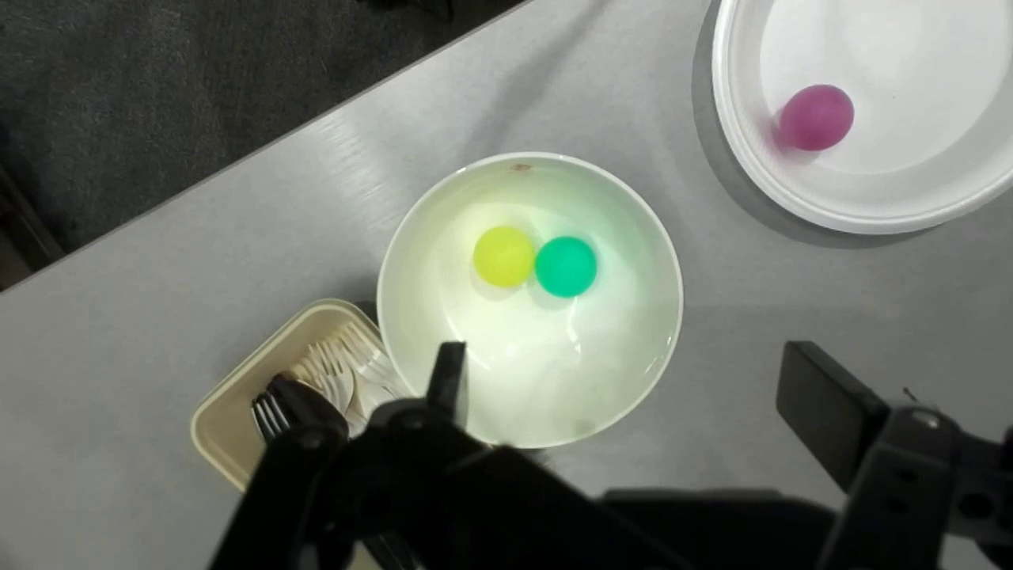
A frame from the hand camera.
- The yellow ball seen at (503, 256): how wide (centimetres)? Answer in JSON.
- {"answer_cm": 3.9}
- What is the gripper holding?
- The gripper isn't holding anything.
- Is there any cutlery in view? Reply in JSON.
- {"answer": "yes"}
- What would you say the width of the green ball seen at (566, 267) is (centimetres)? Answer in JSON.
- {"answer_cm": 3.9}
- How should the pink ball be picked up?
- Grip gently around its sides.
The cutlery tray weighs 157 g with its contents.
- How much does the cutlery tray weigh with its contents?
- The cutlery tray weighs 157 g with its contents.
